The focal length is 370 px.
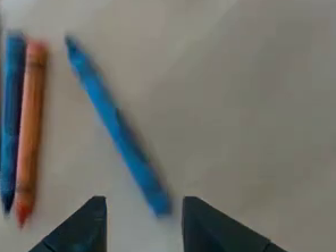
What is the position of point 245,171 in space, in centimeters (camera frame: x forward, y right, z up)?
(15.1, 3.0, -1.8)

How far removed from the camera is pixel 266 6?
0.487ft

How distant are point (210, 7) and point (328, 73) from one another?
0.167 feet

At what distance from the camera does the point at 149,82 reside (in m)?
0.161

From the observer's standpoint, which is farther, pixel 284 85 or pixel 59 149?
pixel 59 149

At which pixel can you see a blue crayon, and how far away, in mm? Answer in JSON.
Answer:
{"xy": [11, 115], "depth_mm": 172}

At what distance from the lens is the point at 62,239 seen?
2.79 inches

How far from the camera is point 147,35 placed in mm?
160

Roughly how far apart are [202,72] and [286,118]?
0.037m

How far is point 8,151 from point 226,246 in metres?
0.135

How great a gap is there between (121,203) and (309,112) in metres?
0.085

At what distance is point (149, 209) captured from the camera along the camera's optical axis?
6.34 inches

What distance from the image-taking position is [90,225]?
7.9 centimetres

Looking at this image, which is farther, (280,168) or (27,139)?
(27,139)

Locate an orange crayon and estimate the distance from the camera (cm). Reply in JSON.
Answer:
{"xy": [30, 127], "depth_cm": 17.0}

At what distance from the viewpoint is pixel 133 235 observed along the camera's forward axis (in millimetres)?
163

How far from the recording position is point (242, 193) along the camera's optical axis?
0.496 feet

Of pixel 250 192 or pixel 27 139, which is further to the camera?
pixel 27 139

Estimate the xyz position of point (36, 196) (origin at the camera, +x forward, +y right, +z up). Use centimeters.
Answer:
(17.6, -6.6, -3.6)
